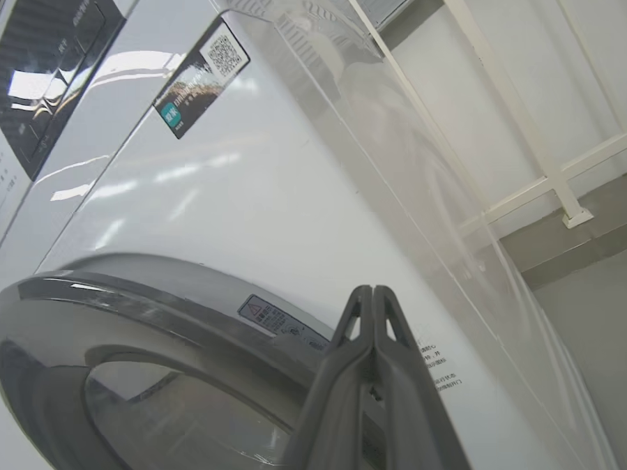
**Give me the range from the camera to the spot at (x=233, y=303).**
21 cm.

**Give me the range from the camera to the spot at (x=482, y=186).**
92 cm.

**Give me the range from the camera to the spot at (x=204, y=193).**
20 cm.

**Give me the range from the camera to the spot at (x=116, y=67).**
20 cm.

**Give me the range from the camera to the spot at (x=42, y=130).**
24 cm.

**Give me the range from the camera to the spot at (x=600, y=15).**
69 cm.

